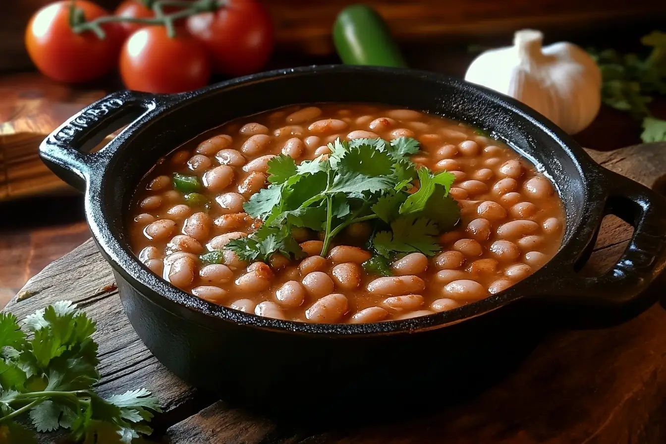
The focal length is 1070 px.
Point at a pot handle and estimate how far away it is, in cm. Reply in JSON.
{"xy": [90, 135], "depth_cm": 40.4}
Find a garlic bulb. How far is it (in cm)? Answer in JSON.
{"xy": [543, 79], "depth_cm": 51.9}
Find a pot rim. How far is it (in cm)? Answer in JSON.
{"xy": [381, 328], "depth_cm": 31.8}
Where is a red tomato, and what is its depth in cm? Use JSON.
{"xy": [164, 62], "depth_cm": 56.0}
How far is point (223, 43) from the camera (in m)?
0.589
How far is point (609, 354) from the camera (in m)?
0.382
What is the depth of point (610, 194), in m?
0.365
